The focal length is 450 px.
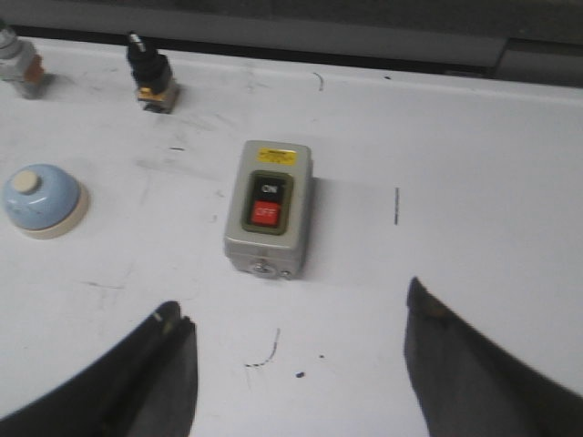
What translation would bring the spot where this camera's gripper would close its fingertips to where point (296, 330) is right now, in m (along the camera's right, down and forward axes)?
(0.003, 0.058, 0.214)

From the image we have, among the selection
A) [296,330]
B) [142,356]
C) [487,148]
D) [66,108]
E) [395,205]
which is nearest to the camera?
[142,356]

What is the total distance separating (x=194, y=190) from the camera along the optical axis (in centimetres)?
39.6

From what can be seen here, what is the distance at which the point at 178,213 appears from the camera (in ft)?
1.26

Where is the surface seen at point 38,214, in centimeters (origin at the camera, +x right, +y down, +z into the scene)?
(-19.6, 0.5, 35.5)

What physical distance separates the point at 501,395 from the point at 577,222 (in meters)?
0.37

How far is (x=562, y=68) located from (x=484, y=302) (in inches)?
10.31

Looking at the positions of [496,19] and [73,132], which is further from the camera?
[73,132]

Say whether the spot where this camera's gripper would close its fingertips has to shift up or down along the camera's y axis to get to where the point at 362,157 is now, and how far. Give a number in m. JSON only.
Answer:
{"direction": "up", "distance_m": 0.078}

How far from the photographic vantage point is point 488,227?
372 mm

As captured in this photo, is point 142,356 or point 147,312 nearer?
point 142,356

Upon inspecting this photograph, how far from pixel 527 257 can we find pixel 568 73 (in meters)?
0.21

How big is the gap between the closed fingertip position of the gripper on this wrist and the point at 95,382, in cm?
5.4

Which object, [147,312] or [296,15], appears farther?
[296,15]

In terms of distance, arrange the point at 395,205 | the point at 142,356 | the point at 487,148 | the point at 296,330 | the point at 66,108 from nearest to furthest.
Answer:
1. the point at 142,356
2. the point at 296,330
3. the point at 395,205
4. the point at 487,148
5. the point at 66,108

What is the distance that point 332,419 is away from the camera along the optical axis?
0.984 ft

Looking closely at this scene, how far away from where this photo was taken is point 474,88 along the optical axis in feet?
1.48

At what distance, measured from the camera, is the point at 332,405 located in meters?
0.30

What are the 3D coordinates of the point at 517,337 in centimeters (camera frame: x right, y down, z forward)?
(16.5, 9.3, 32.6)

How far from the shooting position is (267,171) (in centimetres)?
33.8

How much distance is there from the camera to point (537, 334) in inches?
12.86

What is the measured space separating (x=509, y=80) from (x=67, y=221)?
17.46 inches

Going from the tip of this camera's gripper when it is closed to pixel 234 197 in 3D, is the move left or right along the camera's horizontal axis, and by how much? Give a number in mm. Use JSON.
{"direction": "left", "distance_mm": 43}

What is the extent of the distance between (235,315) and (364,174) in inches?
6.60

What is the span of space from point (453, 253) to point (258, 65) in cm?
27.3

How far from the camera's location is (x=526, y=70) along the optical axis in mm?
452

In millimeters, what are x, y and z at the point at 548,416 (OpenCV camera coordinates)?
(36, 29, 63)
